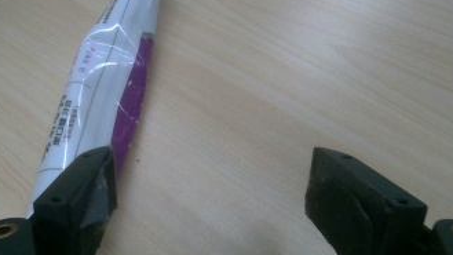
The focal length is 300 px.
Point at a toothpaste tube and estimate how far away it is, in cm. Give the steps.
Location: (99, 105)
Endpoints: (66, 89), (139, 111)
Apparent size = sqrt((139 - 66)^2 + (111 - 89)^2) = 76 px
Actual size ≈ 3.6 cm
Distance = focal length * actual size / apparent size = 300 * 3.6 / 76 = 14.2 cm
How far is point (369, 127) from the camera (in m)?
0.158
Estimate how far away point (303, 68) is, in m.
0.180
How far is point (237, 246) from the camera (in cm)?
12.9
